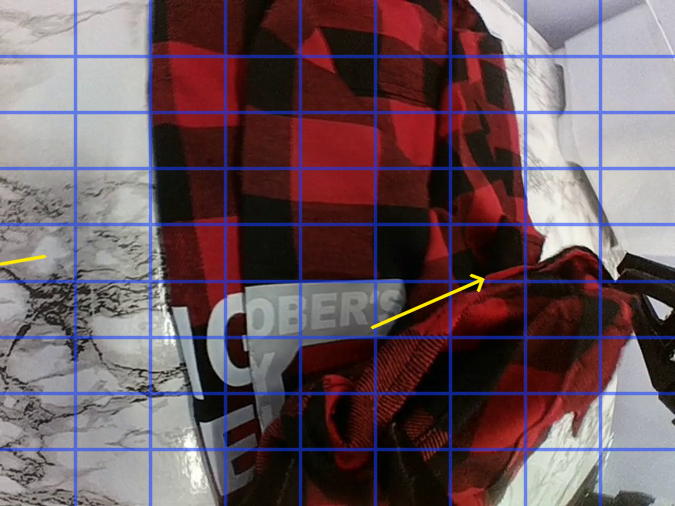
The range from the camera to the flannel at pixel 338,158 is 14.7cm.
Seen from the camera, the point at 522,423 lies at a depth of 12.7cm.
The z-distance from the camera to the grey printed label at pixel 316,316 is 14.7cm.
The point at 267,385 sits 13.3cm from the camera.
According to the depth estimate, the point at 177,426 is 12.0cm from the camera.
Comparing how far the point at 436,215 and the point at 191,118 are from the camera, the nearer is the point at 191,118.
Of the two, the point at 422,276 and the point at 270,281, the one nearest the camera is the point at 270,281.
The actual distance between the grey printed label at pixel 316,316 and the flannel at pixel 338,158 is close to 6.7cm.
